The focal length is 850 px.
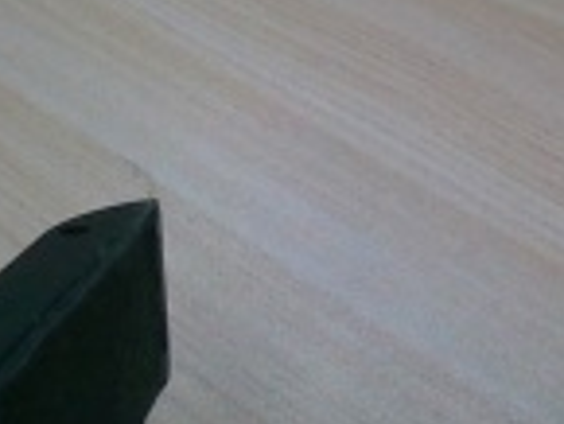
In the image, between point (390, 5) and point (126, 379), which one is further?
point (390, 5)

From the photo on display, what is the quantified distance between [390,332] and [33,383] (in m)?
0.074

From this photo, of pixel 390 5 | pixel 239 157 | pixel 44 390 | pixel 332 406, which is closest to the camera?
pixel 44 390

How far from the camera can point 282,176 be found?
15.5 cm

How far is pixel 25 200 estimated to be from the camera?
0.157 metres

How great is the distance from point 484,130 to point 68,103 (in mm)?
81

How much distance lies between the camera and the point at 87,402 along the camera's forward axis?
7.9 centimetres

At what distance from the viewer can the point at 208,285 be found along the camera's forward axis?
0.142 m

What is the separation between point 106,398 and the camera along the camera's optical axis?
0.272 feet

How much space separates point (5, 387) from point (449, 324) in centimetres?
8.3

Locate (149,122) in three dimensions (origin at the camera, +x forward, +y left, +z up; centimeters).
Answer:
(16.6, 2.4, 1.7)

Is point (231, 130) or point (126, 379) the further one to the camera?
point (231, 130)

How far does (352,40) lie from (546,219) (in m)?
0.058

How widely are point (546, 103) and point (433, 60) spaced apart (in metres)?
0.025

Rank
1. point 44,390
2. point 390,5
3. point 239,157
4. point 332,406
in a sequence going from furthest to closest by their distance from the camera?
1. point 390,5
2. point 239,157
3. point 332,406
4. point 44,390

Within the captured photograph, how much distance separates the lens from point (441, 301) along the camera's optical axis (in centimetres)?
13.6

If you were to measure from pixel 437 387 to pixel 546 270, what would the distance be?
0.029m

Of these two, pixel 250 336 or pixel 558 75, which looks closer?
pixel 250 336

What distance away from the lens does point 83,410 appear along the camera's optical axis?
7.8 centimetres

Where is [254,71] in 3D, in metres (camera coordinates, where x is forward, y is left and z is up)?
(0.173, 0.005, 0.028)

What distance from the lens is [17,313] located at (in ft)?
0.240

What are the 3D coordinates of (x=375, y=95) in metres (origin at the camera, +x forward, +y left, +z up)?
(0.166, -0.019, 0.023)

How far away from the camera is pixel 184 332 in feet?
0.452
